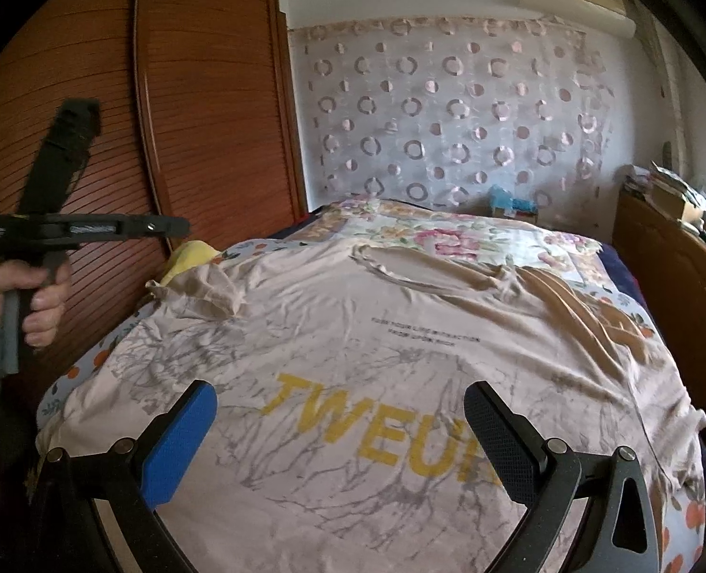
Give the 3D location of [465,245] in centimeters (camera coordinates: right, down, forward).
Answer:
(43.6, -16.2, 108.2)

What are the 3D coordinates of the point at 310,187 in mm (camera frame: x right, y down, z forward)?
(-338, -792, 2266)

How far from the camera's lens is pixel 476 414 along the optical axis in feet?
0.32

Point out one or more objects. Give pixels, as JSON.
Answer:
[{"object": "wooden slatted wardrobe door", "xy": [106, 119]}]

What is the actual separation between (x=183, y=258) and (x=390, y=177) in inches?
66.85

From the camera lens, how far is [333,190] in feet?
7.25

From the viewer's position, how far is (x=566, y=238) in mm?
1087

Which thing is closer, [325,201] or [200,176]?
[200,176]

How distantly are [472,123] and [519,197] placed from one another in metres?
0.57

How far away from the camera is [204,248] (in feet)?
2.08

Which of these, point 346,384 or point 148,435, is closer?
point 148,435

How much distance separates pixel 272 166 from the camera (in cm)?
116.3

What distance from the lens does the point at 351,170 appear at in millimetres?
2072

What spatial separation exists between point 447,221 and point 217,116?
104.7cm

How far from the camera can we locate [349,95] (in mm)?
1759

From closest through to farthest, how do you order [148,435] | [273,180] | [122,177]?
1. [148,435]
2. [122,177]
3. [273,180]

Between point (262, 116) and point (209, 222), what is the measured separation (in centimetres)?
50.8

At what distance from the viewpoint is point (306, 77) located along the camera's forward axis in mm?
1772
